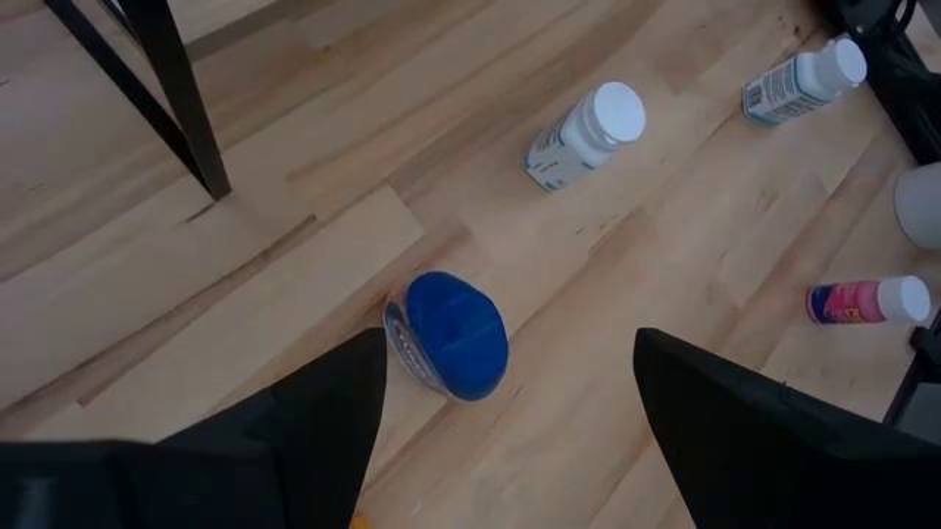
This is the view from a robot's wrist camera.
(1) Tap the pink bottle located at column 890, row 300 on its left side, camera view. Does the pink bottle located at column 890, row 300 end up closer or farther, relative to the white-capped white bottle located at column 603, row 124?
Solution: farther
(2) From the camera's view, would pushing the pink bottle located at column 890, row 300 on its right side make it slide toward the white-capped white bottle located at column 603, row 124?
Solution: yes
